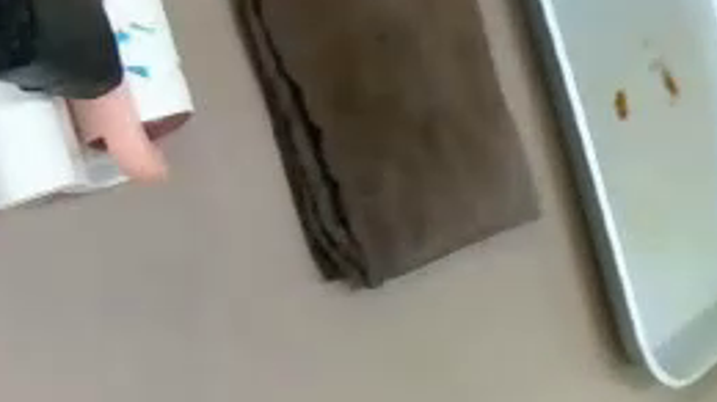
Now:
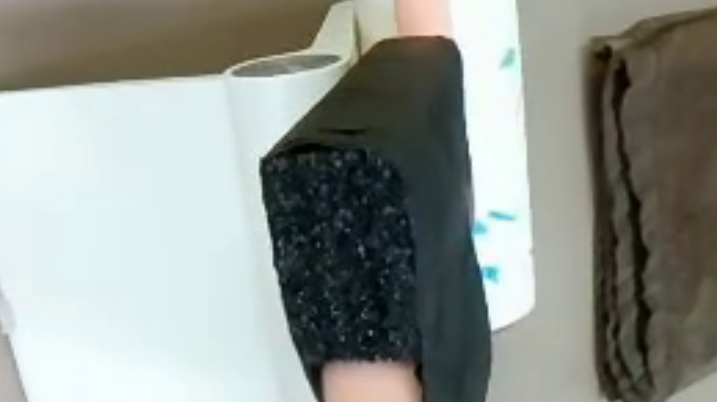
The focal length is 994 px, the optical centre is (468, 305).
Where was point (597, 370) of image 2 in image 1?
[310, 249]
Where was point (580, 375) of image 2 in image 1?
[294, 253]
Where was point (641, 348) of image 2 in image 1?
[340, 220]
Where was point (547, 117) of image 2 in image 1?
[205, 31]
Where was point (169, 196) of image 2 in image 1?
out of view
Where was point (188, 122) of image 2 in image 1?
out of view
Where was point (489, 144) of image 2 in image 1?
out of view
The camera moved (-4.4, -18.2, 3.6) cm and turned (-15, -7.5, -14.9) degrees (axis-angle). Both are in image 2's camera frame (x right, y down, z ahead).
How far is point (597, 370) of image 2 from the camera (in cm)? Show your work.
In image 1: (310, 249)
Lens distortion: small
Without the rotation = (310, 249) rotated by (15, 7.5, 14.9) degrees = (491, -42)
Disparity in y = -42 − 370 = -412 px
Pixels from centre = -42 − 305 = -347 px
Depth = (focal length × move down − pixels from centre × move ahead) / disparity = (994 × (-18.2) − (-347) × 3.6) / (-412) = (-18090.8 − (-1249.2)) / (-412) = -16841.6 / (-412) = 40.9 cm
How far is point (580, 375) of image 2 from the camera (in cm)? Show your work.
In image 1: (294, 253)
Lens distortion: small
Without the rotation = (294, 253) rotated by (15, 7.5, 14.9) degrees = (474, -41)
Disparity in y = -41 − 375 = -416 px
Pixels from centre = -41 − 305 = -346 px
Depth = (focal length × move down − pixels from centre × move ahead) / disparity = (994 × (-18.2) − (-346) × 3.6) / (-416) = (-18090.8 − (-1245.6)) / (-416) = -16845.2 / (-416) = 40.5 cm
